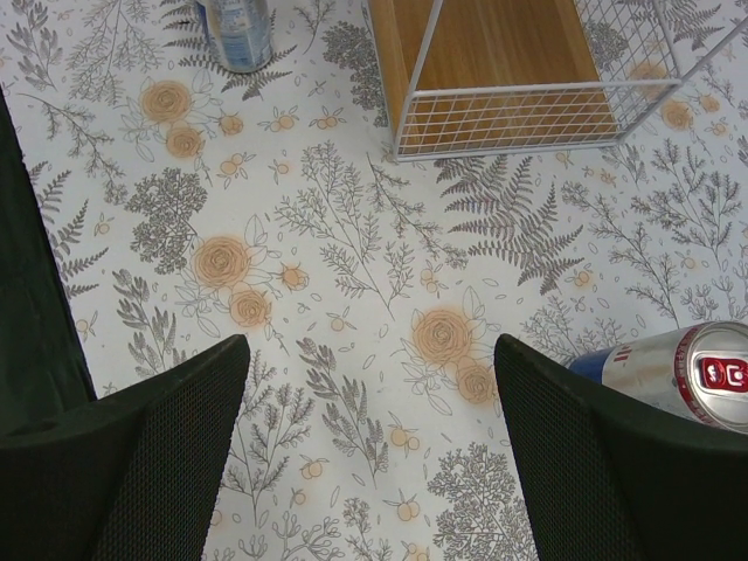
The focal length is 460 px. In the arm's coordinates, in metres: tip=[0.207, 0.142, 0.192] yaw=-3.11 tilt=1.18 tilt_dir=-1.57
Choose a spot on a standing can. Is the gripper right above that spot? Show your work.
Standing can: pixel (236, 28)
Going straight down, the gripper lands at: (349, 390)
Offset right in the image ≈ -0.092 m
Offset up in the image ≈ 0.254 m
Image right, in the arm's axes = (cos(yaw), sin(yaw)) = (cos(-3.11), sin(-3.11)) = (-1.000, -0.032)
Image up, in the arm's axes = (-sin(yaw), cos(yaw)) = (0.032, -1.000)
Move = offset right × image right + offset up × image up = -0.092 × (-1.000, -0.032) + 0.254 × (0.032, -1.000) = (0.100, -0.251) m
Target = tip + move = (0.207, 0.142) + (0.100, -0.251) = (0.307, -0.109) m
Distance to move = √(0.100² + (-0.251)²) = 0.270 m
Lined up (within 0.02 m)? 0.270 ≥ 0.02, so no
